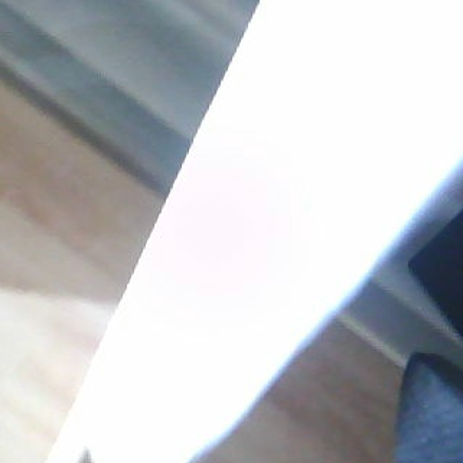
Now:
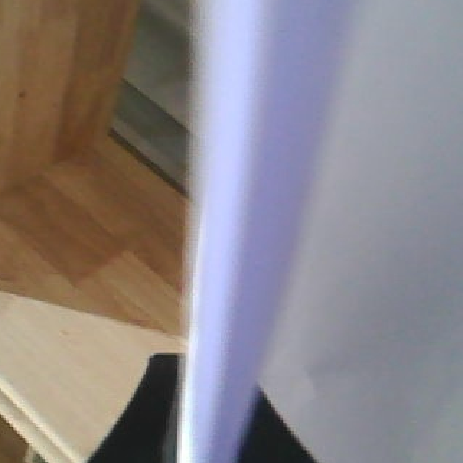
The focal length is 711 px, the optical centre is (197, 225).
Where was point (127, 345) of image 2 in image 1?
[5, 315]
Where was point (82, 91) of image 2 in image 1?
out of view
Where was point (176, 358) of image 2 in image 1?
on the gripper
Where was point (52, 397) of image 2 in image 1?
out of view
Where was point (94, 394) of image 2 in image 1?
out of view
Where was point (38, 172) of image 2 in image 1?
out of view
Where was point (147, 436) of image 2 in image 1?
on the gripper
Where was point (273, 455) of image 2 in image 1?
on the gripper
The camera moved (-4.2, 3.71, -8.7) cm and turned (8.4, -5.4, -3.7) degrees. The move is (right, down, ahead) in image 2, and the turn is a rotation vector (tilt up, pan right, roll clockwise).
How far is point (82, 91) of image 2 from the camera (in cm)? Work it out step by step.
Match in image 1: out of view, so can't triangulate
Depth by eye: about 72.3 cm
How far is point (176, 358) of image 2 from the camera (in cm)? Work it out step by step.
Match in image 1: it moves with the camera, so can't triangulate
Depth by eye: about 11.4 cm
